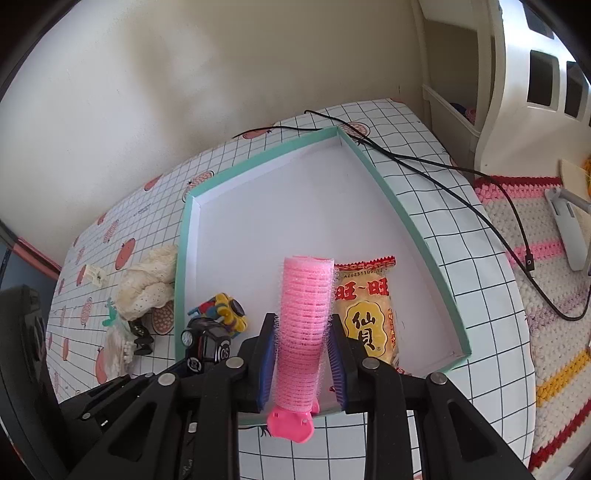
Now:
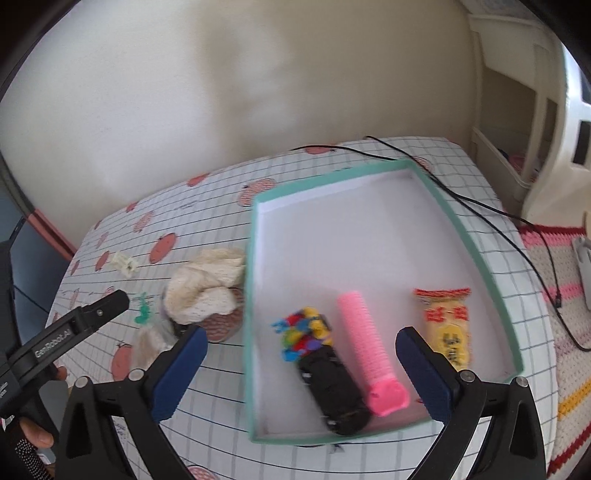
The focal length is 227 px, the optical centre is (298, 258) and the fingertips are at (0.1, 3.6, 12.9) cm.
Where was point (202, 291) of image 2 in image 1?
[143, 289]
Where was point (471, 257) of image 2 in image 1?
[401, 221]
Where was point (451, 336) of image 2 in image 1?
[364, 315]
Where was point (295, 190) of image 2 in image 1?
[226, 178]
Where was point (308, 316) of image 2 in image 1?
[217, 302]
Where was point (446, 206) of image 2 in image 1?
[373, 169]
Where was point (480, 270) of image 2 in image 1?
[412, 235]
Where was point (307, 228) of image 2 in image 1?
[235, 214]
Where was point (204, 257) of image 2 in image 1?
[150, 257]
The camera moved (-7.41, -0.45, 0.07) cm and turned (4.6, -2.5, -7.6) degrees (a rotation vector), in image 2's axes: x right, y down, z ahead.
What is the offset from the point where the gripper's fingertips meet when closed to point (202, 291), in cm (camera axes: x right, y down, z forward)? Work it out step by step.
In image 1: (143, 289)
Lens distortion: too large to triangulate
Depth by eye ≈ 21.9 cm
Right of the camera ≈ -10.0 cm
Down from the camera ≈ 3.5 cm
From the fingertips = (right, down, depth) − fingertips = (-10.0, 3.5, 21.9) − (0.1, 3.6, 12.9) = (-10.1, -0.1, 9.0) cm
If I closed now, would that point be between the fingertips? no
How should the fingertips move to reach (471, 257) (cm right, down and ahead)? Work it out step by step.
In image 1: (401, 221)
Lens distortion: too large to triangulate
Depth by eye ≈ 17.9 cm
Right of the camera ≈ 17.3 cm
Down from the camera ≈ -0.1 cm
From the fingertips = (right, down, depth) − fingertips = (17.3, -0.1, 17.9) − (0.1, 3.6, 12.9) = (17.2, -3.7, 5.0) cm
If I closed now, would that point be between the fingertips? no
